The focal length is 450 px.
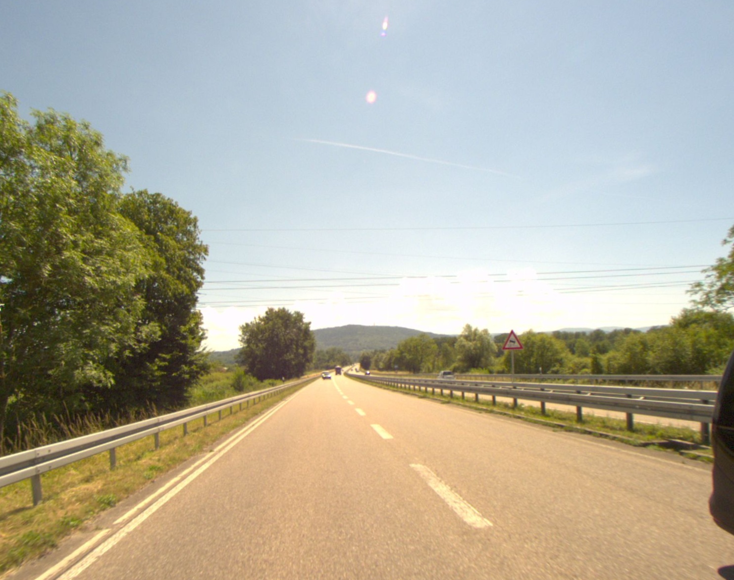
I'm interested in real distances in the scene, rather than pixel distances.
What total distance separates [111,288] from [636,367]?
37.7 feet

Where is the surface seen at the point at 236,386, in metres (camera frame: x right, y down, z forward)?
(-17.85, 12.72, 57.92)

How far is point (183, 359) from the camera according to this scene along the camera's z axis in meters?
19.0

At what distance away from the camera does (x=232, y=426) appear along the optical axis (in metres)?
13.2

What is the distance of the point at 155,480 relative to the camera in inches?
253

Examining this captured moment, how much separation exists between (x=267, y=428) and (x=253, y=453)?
4.32 metres

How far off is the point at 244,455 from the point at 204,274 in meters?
14.2

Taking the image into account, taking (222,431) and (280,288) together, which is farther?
(280,288)

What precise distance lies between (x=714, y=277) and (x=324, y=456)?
34.2 meters

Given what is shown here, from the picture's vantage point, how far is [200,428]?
525 inches

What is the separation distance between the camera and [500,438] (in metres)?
10.7

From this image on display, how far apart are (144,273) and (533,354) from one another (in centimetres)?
5897

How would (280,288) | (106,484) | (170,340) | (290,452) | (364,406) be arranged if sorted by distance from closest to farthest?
1. (106,484)
2. (290,452)
3. (170,340)
4. (364,406)
5. (280,288)

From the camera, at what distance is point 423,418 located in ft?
50.0

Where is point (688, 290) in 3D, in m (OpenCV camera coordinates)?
(22.26, 0.39, 35.09)

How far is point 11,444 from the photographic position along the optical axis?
39.6 feet

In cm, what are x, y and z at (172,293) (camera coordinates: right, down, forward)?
(-789, 13, 1760)

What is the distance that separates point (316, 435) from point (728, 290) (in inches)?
1160

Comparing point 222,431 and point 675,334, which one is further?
point 675,334

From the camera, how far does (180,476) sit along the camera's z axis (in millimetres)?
6800

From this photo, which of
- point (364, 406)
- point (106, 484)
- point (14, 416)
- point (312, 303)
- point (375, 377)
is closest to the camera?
point (106, 484)

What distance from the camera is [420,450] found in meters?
9.06
